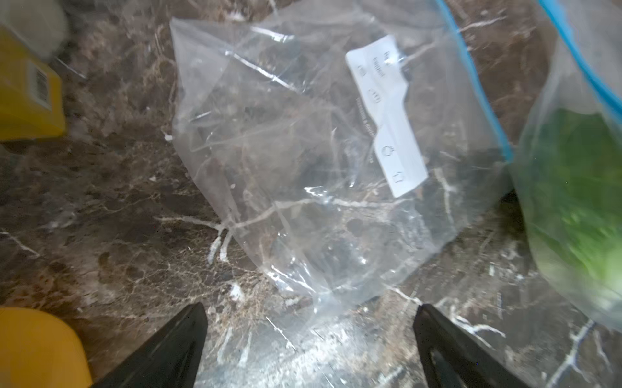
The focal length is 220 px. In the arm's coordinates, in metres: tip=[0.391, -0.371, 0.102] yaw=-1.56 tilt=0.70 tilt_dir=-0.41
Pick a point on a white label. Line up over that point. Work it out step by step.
White label: pixel (366, 58)
Where the gripper would land: (273, 277)
Error right in the image: about 0.092 m
Error up in the image: about 0.202 m
Image right, in the arm's axes = (cos(yaw), sin(yaw)) = (cos(-1.56), sin(-1.56)) = (0.011, -1.000)
Image up, in the arm's axes = (-sin(yaw), cos(yaw)) = (1.000, 0.011)
Move = error right * image right + error up * image up = 0.092 * (0.011, -1.000) + 0.202 * (1.000, 0.011) = (0.203, -0.090) m
Target = tip + move = (0.391, -0.371) + (0.203, -0.090) = (0.594, -0.461) m
Distance to move = sqrt(0.203^2 + (-0.090)^2) = 0.222 m
Lined up to begin with (within 0.02 m)? 0.222 >= 0.02, so no
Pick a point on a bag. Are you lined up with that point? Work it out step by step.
Bag: pixel (340, 204)
Where the gripper would land: (273, 277)
Error right in the image: about 0.061 m
Error up in the image: about 0.057 m
Image right, in the arm's axes = (cos(yaw), sin(yaw)) = (cos(-1.56), sin(-1.56)) = (0.011, -1.000)
Image up, in the arm's axes = (-sin(yaw), cos(yaw)) = (1.000, 0.011)
Move = error right * image right + error up * image up = 0.061 * (0.011, -1.000) + 0.057 * (1.000, 0.011) = (0.058, -0.060) m
Target = tip + move = (0.391, -0.371) + (0.058, -0.060) = (0.449, -0.431) m
Distance to move = sqrt(0.058^2 + (-0.060)^2) = 0.083 m
Lined up (within 0.02 m)? 0.083 >= 0.02, so no
